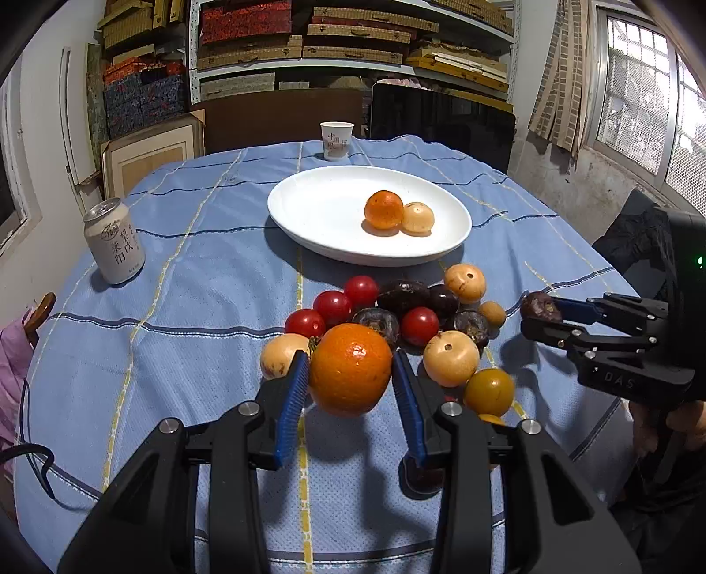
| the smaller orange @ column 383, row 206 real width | 5 centimeters |
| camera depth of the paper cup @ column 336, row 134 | 50 centimeters |
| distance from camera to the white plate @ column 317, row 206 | 36 centimeters |
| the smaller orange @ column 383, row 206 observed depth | 30 centimeters |
